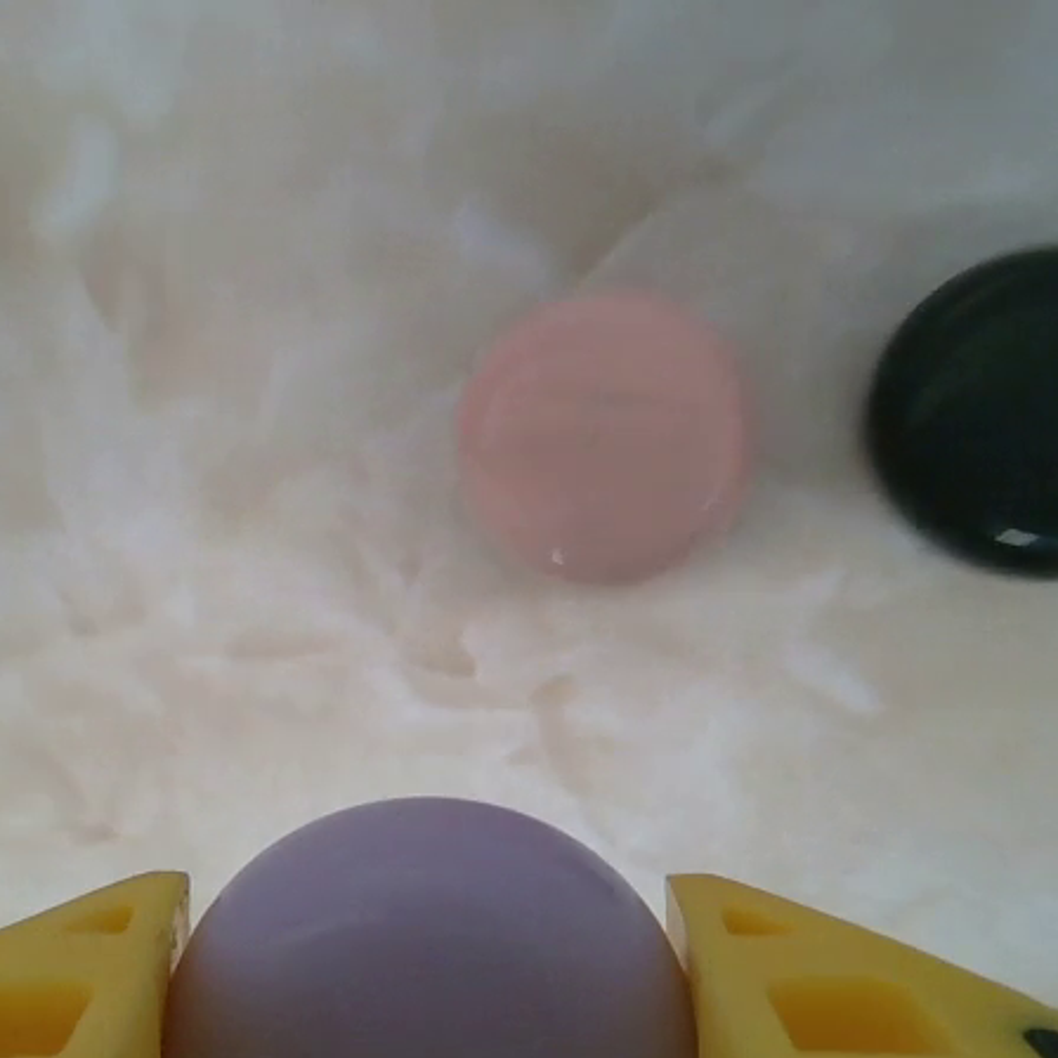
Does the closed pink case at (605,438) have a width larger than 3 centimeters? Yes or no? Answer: Yes
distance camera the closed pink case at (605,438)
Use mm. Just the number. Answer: 148
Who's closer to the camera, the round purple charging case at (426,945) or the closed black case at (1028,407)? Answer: round purple charging case
